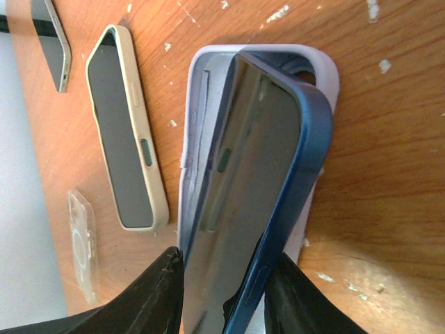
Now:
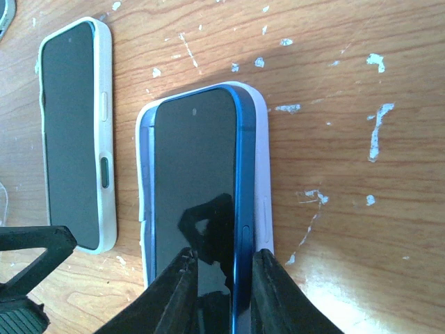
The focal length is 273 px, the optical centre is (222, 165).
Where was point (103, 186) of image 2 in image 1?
[148, 165]
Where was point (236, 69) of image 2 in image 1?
[226, 4]
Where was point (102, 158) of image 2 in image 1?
[141, 140]
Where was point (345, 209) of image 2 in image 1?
[361, 88]
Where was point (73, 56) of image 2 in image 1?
[106, 63]
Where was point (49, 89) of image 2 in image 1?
[97, 100]
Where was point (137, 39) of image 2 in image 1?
[148, 26]
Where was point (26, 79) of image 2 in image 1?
[86, 105]
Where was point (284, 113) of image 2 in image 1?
[276, 22]
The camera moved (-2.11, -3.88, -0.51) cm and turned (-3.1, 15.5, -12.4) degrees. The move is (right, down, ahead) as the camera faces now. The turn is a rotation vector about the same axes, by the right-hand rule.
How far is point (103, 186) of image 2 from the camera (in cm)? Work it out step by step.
Match in image 1: (148, 165)
Lens distortion: small
Corrected for the turn = (148, 165) rotated by (3.1, -15.5, 12.4) degrees = (64, 123)
Parallax in y = 123 - 186 = -63 px
Pixels from centre = 123 - 165 = -42 px
Depth = (focal length * move down - pixels from centre * move ahead) / parallax = (273 * (-3.88) - (-42) * (-0.51)) / (-63) = (-1059.24 - 21.42) / (-63) = -1080.66 / (-63) = 17.2 cm
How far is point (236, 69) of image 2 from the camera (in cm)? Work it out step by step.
Match in image 1: (226, 4)
Lens distortion: small
Corrected for the turn = (226, 4) rotated by (3.1, -15.5, 12.4) degrees = (189, -23)
Parallax in y = -23 - 69 = -92 px
Pixels from centre = -23 - 165 = -188 px
Depth = (focal length * move down - pixels from centre * move ahead) / parallax = (273 * (-3.88) - (-188) * (-0.51)) / (-92) = (-1059.24 - 95.88) / (-92) = -1155.12 / (-92) = 12.6 cm
